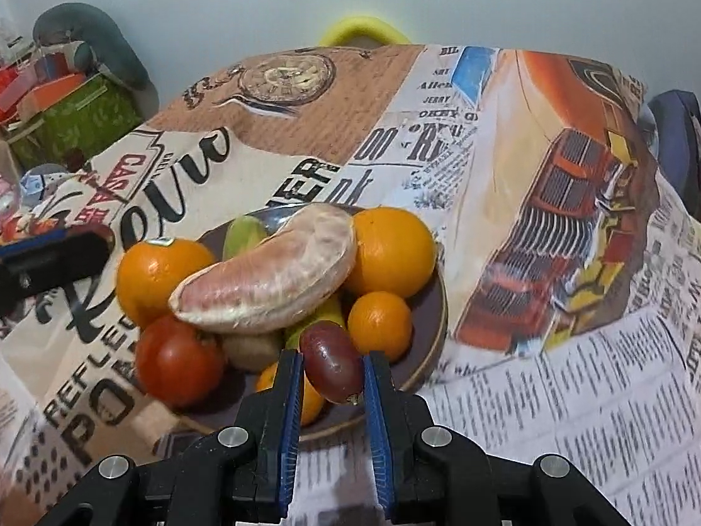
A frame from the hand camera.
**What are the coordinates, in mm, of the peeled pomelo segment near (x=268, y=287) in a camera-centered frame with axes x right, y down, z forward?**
-28, 9, 183

